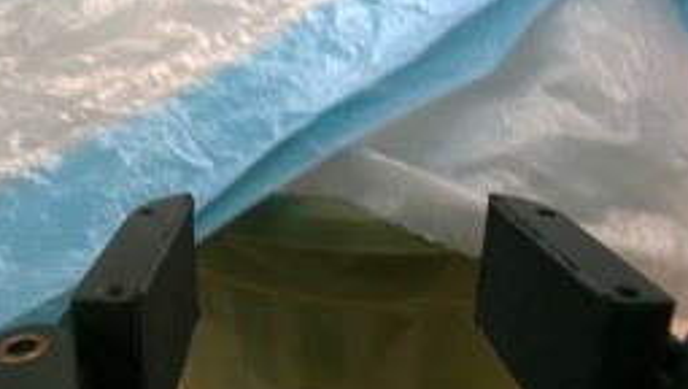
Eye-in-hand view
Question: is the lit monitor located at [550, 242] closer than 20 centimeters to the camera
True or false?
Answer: lit monitor not visible

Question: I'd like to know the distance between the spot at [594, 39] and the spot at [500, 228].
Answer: 9.2 centimeters

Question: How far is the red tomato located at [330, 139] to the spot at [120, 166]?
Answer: not found

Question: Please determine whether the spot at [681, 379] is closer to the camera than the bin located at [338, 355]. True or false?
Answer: true

